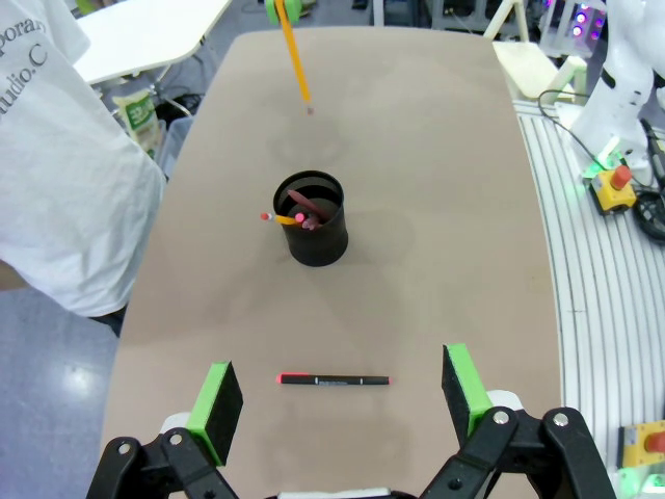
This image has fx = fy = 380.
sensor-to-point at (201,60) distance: 225.9 cm
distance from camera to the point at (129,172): 60.1 cm
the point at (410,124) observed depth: 60.5 cm
